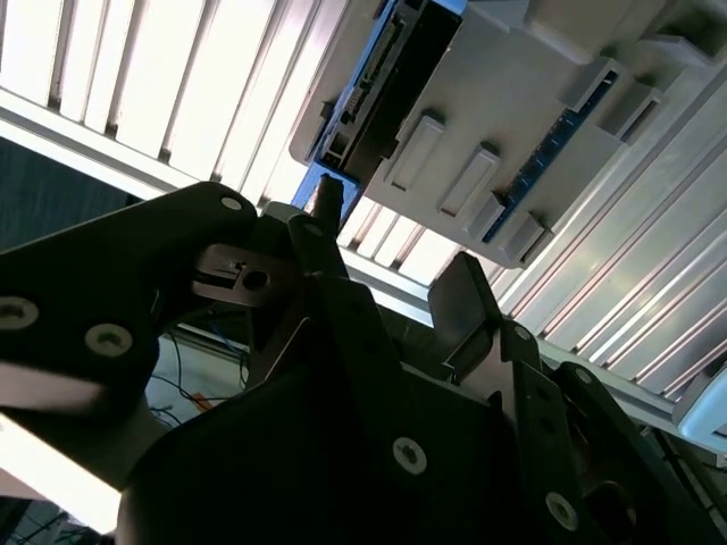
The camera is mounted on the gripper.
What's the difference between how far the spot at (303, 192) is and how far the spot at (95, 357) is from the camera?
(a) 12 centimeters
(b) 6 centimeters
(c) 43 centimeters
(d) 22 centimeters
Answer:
(a)
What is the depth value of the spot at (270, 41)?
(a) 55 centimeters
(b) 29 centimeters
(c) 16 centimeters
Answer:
(b)
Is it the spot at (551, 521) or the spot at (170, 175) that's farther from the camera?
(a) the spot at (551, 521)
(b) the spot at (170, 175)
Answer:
(b)
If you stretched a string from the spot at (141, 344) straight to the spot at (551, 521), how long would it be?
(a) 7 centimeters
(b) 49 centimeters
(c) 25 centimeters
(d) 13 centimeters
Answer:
(a)
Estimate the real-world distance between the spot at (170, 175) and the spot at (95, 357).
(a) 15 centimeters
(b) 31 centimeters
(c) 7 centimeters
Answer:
(b)
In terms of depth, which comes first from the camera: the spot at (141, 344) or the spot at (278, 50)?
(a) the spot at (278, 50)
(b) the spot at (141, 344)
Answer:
(b)
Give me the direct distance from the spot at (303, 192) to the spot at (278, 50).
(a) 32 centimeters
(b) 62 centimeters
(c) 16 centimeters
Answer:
(c)
